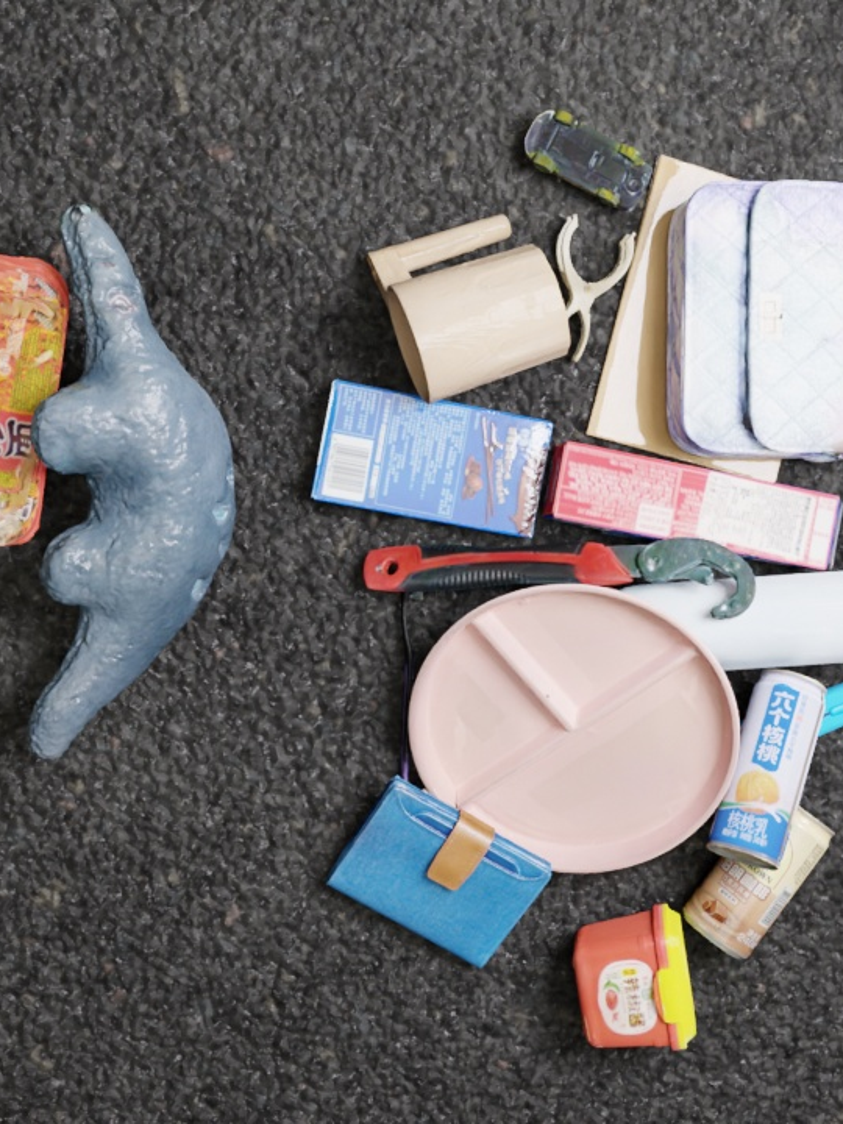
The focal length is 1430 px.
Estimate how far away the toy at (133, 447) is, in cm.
93.5
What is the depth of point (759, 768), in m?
0.99
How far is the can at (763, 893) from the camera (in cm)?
105.0
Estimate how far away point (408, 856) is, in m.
0.99
